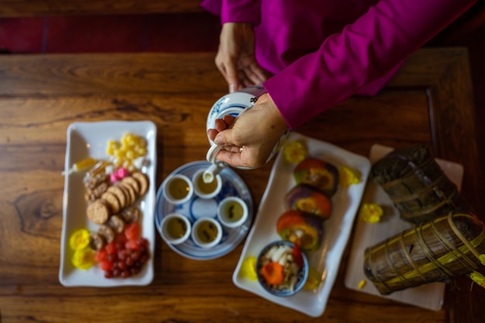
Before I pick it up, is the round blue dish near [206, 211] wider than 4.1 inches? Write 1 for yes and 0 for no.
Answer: 1
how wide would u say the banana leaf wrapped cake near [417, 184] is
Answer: 4.0 inches.
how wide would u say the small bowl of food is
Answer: 3.7 inches.
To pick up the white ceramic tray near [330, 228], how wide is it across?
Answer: 6.5 inches.
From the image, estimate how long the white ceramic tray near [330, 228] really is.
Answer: 11.7 inches.
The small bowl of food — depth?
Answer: 34.0 inches.
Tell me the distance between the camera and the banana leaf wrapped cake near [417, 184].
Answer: 32.8 inches.
